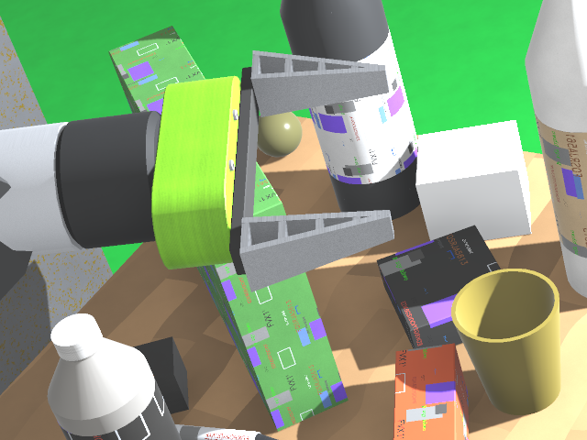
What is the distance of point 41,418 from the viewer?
112.3 centimetres

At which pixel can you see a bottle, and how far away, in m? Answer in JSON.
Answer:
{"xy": [105, 387], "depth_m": 0.947}

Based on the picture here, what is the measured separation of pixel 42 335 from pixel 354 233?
106.6cm

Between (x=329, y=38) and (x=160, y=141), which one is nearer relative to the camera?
(x=160, y=141)

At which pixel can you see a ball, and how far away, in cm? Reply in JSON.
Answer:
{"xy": [279, 134], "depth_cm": 128.2}

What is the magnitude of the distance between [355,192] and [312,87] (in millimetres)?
473

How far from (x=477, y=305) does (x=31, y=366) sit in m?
0.374

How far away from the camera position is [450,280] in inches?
42.54

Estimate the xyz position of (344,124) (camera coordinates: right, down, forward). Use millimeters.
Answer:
(39, -73, 1146)

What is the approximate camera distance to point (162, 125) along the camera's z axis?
2.261 feet

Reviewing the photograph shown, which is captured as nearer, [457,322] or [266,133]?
[457,322]

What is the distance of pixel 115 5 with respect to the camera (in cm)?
314.1

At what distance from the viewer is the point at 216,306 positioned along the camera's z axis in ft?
3.808

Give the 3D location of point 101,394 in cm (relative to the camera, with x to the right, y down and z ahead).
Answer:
(-12.1, 11.0, 94.6)

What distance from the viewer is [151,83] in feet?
3.624

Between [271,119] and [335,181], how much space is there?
4.52 inches

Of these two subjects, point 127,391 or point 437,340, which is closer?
point 127,391

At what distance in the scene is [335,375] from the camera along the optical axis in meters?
1.036

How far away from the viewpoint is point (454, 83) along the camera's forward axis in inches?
101.49
